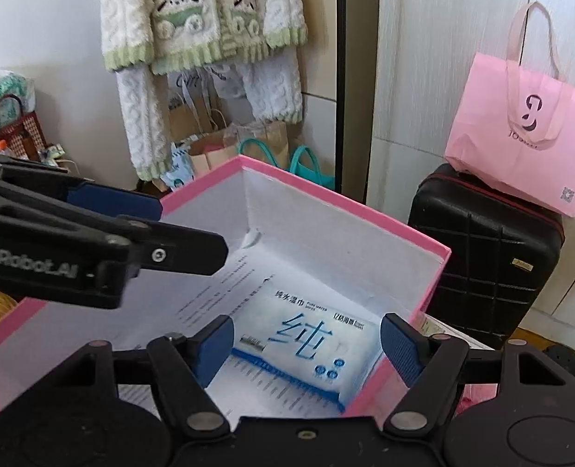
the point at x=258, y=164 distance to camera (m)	0.303
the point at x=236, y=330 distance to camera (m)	0.274
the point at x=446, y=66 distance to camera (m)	0.675
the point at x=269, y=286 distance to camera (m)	0.318
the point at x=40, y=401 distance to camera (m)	0.052
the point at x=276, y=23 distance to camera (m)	0.816
